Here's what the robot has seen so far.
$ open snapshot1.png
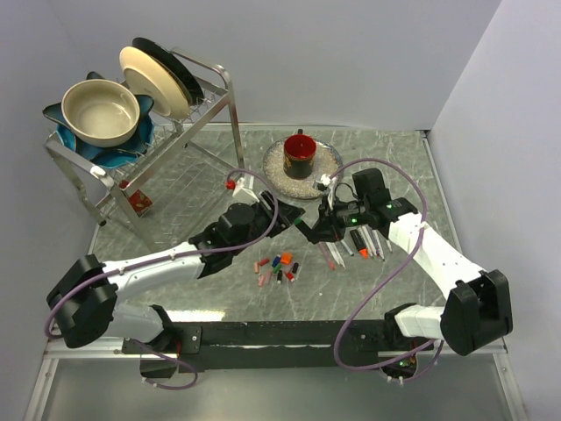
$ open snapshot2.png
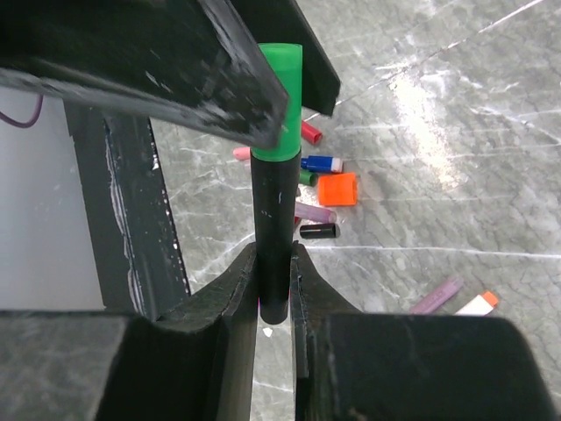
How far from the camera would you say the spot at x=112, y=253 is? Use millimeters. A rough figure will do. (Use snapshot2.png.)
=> 395 mm.
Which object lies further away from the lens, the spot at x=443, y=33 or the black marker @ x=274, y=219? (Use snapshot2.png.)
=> The spot at x=443, y=33.
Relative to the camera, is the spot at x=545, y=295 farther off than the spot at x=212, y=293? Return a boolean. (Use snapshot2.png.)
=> True
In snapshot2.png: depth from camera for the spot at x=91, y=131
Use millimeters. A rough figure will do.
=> 436 mm.
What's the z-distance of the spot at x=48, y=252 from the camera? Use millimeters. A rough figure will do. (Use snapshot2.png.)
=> 439 mm.
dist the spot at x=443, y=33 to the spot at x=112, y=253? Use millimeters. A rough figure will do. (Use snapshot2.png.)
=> 402 mm.
